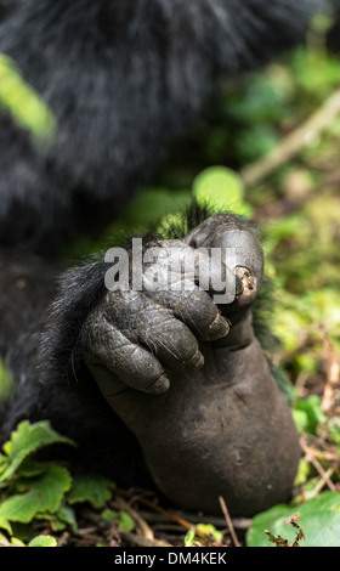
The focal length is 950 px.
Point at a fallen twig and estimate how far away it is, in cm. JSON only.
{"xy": [228, 521], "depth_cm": 73.6}
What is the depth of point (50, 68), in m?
0.984
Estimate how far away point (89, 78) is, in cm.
99.4
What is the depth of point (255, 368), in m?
0.732
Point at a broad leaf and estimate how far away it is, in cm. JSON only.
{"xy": [90, 490], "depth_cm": 76.5}
